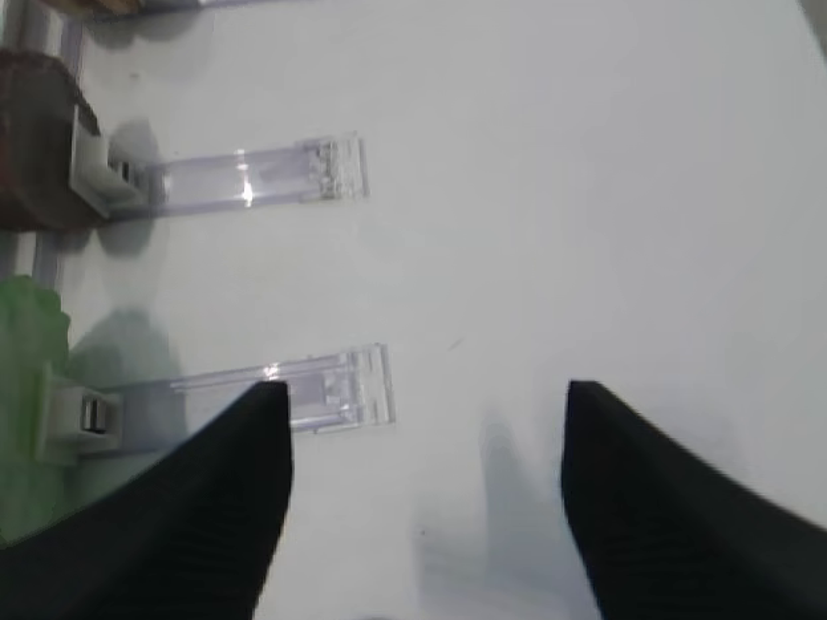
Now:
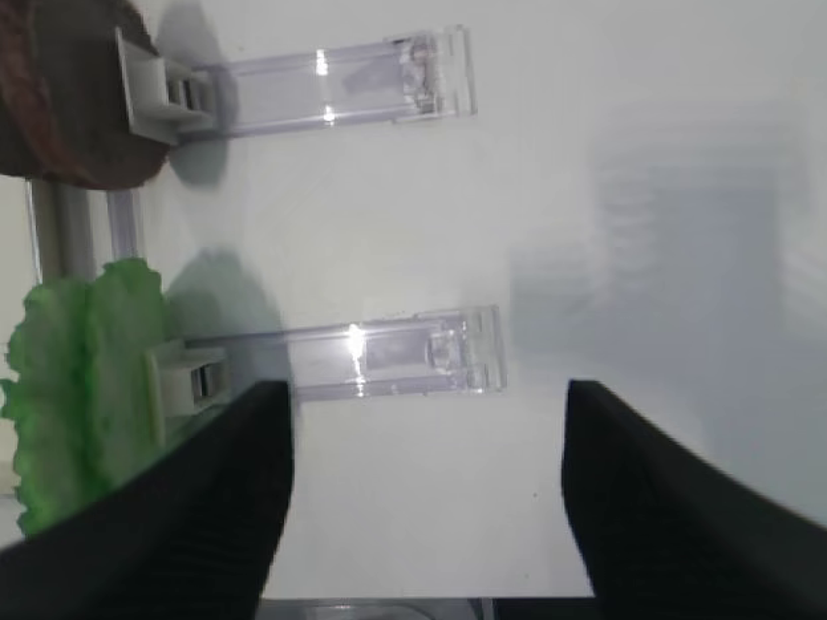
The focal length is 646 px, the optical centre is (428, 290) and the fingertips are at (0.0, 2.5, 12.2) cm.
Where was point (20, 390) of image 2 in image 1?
out of view
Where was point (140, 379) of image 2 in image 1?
[30, 390]
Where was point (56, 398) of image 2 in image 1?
out of view
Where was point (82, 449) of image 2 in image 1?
out of view
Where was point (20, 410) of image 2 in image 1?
out of view
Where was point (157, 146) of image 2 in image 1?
[89, 210]
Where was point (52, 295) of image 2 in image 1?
out of view
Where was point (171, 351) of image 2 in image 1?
[68, 381]
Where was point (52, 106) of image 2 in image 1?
[9, 136]
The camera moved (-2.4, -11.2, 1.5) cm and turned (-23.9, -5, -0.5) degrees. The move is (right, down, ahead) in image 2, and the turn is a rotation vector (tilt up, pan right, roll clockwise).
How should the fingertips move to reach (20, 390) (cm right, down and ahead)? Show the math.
Same point in image 1: out of view, so can't triangulate
Estimated depth ~ 20.4 cm
Right of the camera ~ -12.7 cm
Down from the camera ~ 3.1 cm
Offset = (right, down, depth) - fingertips = (-12.7, 3.1, 20.4) - (0.0, 2.5, 12.2) = (-12.7, 0.6, 8.2) cm
Between the fingers? no
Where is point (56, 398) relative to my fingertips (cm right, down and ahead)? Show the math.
Same point in image 1: out of view, so can't triangulate
Estimated depth ~ 21.2 cm
Right of the camera = (x - centre x) * depth / focal length = (56 - 428) * 21.2 / 646 = -12.2 cm
Down from the camera = (y - centre y) * depth / focal length = (398 - 290) * 21.2 / 646 = 3.5 cm
Offset = (right, down, depth) - fingertips = (-12.2, 3.5, 21.2) - (0.0, 2.5, 12.2) = (-12.2, 1.0, 9.0) cm
Between the fingers? no
